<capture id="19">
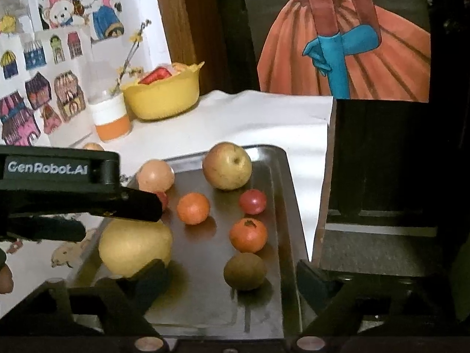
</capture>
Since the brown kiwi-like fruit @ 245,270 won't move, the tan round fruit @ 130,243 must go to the right in the image to meet it.
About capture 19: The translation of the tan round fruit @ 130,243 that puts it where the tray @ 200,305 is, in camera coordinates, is 5.2 cm right, 4.4 cm down and 0.5 cm back.
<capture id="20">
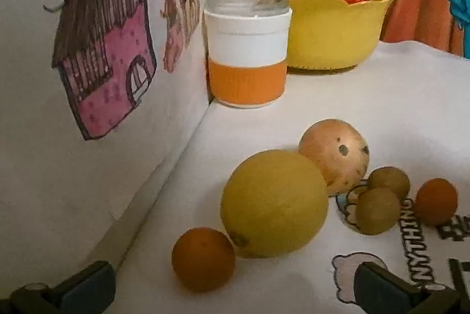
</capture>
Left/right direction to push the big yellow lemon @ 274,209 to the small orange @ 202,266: left.
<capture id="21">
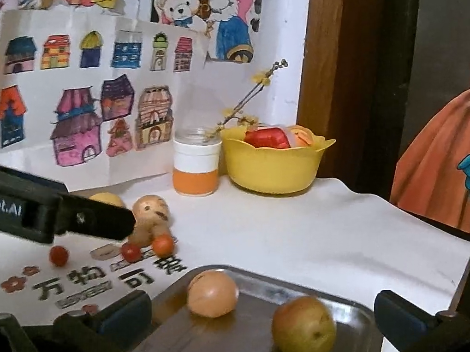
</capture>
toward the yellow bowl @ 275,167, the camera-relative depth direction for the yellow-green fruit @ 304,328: farther
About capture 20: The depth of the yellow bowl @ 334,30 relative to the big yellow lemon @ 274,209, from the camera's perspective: farther.
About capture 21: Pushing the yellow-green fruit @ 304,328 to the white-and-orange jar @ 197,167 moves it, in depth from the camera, farther
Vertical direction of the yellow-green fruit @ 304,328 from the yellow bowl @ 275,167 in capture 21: down
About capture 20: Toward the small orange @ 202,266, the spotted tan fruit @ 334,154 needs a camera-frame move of 7.9 cm left, 5.7 cm down and 4.9 cm back.
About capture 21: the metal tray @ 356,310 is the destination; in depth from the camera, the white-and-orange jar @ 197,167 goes closer
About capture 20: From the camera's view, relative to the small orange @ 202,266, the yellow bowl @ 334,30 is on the right.
